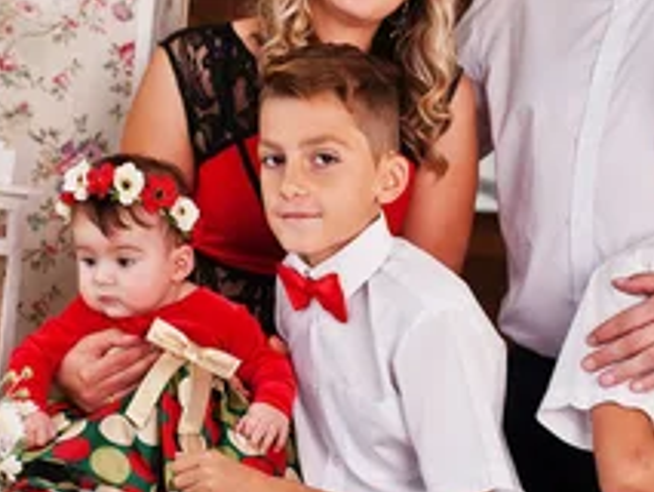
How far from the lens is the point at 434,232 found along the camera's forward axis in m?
2.31

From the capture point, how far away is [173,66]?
91.0 inches

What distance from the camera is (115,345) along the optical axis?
80.5 inches

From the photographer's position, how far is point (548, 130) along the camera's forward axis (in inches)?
91.8

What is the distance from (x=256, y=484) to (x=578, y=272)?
670mm

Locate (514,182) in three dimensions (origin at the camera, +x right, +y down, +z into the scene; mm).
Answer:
(268, -90, 2398)

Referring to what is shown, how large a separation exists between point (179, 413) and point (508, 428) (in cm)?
56

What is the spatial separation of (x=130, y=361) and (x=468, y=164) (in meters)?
0.60

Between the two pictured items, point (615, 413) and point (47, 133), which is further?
point (47, 133)

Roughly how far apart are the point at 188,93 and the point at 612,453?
77 cm

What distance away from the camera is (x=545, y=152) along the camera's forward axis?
2.33m

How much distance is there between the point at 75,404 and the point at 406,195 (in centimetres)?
55

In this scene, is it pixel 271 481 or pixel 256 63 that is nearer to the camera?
pixel 271 481

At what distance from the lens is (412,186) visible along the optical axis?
7.57 ft

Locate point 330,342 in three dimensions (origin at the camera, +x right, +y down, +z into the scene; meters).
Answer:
(0.00, 0.12, 2.05)

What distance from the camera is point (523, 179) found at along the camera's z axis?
237 centimetres

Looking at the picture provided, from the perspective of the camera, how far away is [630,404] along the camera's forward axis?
2014mm

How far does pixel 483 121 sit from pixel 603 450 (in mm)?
726

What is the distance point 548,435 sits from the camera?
7.53 ft

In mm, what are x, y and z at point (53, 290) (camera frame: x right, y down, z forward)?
(-410, 67, 2501)
